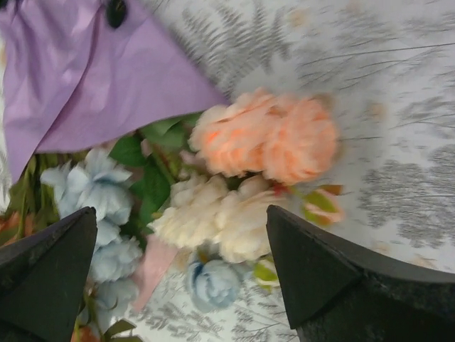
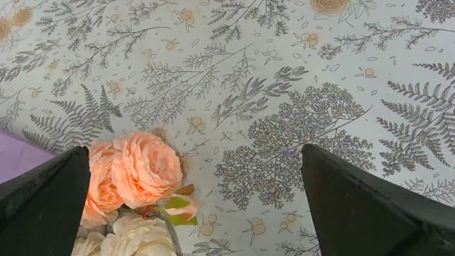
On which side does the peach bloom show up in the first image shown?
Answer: Right
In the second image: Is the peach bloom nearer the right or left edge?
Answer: Left
